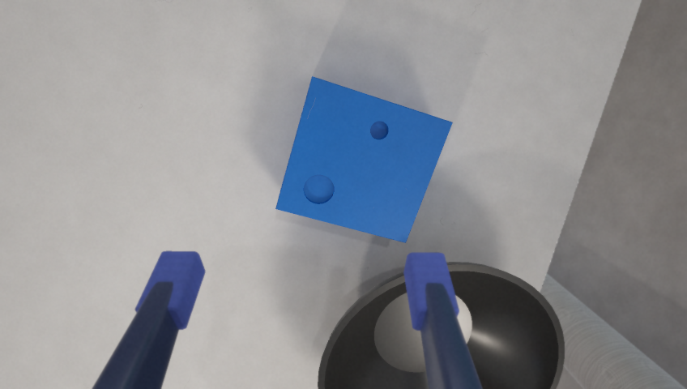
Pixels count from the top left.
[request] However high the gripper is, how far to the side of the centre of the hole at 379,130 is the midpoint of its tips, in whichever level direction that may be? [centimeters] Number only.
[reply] 4.9
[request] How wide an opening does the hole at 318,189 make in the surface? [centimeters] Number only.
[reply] 1.9
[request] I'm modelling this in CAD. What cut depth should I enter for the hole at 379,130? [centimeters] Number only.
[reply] 0.5
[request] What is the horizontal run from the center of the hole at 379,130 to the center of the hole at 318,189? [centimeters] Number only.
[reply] 5.0
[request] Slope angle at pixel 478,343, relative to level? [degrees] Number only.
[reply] 37
